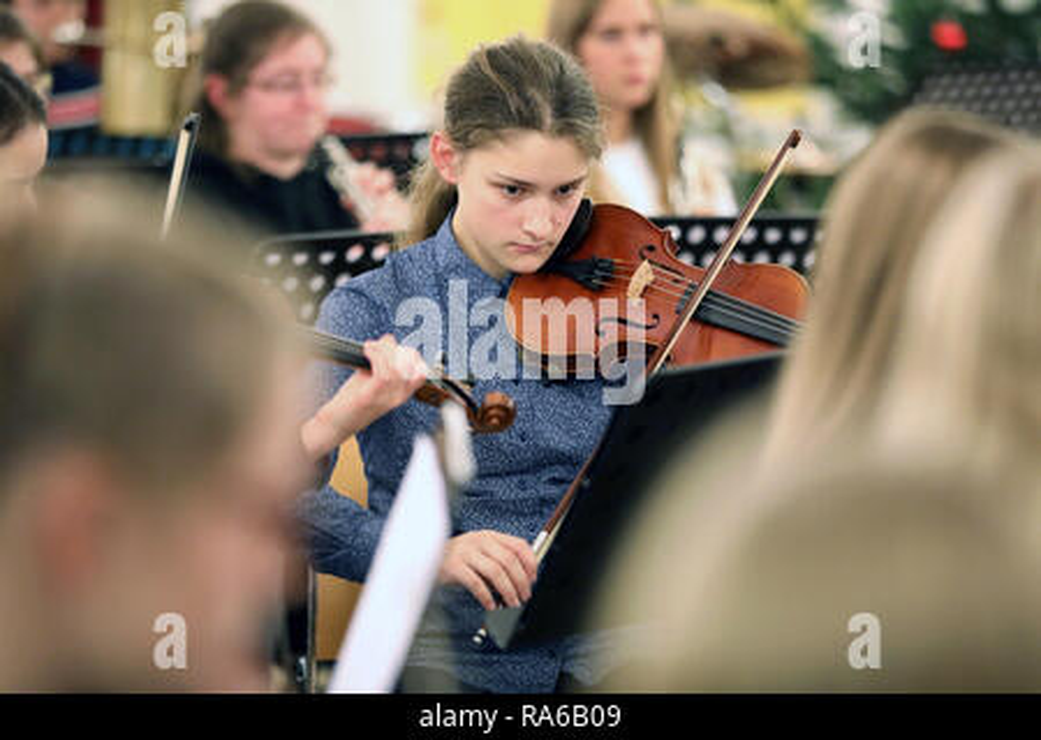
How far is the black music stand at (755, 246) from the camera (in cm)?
688.4
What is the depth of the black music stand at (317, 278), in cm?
684.3
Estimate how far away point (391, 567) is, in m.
5.77
